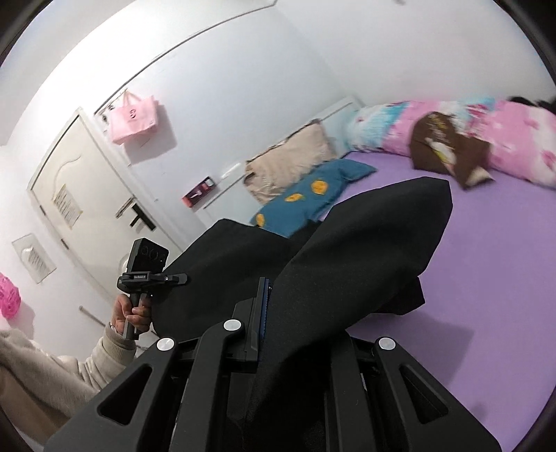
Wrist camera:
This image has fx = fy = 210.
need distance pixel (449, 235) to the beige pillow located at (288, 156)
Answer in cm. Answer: 103.7
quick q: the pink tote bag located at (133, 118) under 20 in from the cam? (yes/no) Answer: No.
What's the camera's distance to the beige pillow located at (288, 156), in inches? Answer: 50.8
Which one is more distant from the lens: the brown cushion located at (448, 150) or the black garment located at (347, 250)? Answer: brown cushion
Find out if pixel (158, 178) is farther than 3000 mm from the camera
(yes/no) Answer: No.
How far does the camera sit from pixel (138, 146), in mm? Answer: 1175
